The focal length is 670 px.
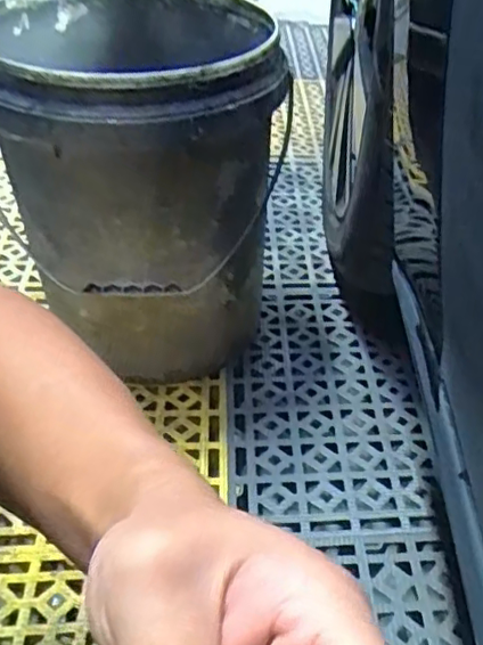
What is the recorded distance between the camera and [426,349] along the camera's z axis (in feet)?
1.637

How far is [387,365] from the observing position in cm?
81.8

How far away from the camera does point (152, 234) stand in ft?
2.147

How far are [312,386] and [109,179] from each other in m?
0.337

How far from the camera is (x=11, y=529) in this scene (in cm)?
64.9

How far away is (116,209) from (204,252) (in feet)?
0.339

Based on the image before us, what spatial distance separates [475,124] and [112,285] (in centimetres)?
43.6

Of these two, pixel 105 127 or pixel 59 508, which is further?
pixel 105 127

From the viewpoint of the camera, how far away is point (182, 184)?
593mm

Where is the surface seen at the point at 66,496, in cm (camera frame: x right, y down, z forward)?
(-7.1, 7.1, 27.9)

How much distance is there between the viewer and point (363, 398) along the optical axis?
0.782 meters

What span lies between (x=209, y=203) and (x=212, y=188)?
0.045 ft

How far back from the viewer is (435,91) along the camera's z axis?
679 mm

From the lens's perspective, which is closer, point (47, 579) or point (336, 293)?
point (47, 579)

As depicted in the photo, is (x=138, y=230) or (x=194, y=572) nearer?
(x=194, y=572)

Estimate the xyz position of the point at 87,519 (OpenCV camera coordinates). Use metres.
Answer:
(-0.060, 0.078, 0.268)

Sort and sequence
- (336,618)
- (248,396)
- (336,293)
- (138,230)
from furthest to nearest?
(336,293)
(248,396)
(138,230)
(336,618)

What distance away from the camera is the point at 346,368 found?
2.659ft

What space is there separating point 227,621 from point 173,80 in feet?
1.571

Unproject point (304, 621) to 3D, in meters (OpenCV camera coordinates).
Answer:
(0.016, 0.074, 0.162)

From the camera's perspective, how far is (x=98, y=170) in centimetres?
59.6

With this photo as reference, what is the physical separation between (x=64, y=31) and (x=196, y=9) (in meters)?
0.141

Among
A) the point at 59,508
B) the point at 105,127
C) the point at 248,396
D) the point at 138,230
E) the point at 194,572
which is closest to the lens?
the point at 194,572
